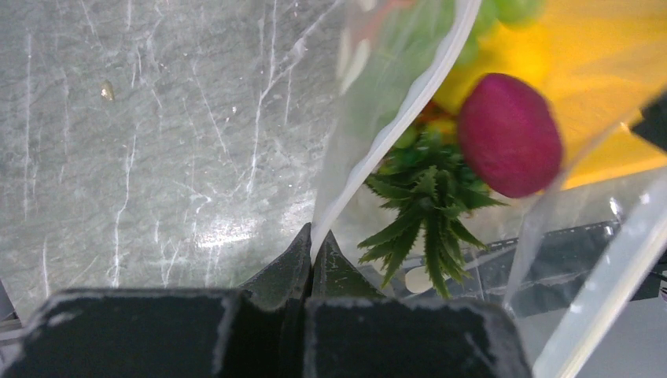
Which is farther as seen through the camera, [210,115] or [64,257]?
[64,257]

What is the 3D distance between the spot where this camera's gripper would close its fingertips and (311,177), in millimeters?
243

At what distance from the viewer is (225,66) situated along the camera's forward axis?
0.35 meters

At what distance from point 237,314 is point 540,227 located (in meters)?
0.48

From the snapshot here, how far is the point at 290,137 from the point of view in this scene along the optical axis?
0.38 metres

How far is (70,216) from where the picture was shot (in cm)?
38.0

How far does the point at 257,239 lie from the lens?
0.40 m

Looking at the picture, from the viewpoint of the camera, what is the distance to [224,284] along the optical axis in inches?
16.39

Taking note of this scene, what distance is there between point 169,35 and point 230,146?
125 mm

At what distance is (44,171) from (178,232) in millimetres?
154

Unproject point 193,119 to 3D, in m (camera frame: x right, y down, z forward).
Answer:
(-0.150, -0.077, 0.363)

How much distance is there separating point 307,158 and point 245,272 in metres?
0.16

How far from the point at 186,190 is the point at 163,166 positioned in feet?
0.12

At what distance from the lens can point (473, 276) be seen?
1.434 ft

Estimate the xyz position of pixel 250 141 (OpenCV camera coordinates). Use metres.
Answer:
(-0.090, -0.055, 0.374)

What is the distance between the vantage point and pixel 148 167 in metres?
0.37

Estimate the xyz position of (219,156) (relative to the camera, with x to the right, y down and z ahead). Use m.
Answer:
(-0.125, -0.038, 0.375)

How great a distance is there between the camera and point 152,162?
372 millimetres

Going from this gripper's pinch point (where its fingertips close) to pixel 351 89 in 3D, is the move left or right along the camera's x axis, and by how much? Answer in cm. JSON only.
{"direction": "right", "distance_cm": 2.6}

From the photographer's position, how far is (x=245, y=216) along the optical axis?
0.40 meters

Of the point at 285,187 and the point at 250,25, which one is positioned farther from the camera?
the point at 285,187

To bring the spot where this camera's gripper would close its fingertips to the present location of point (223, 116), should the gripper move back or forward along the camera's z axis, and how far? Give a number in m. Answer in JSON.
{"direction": "forward", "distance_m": 0.216}

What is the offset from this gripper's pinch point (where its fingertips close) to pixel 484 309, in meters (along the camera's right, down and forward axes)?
(0.021, -0.005, -0.115)

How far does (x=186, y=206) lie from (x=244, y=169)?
80 millimetres
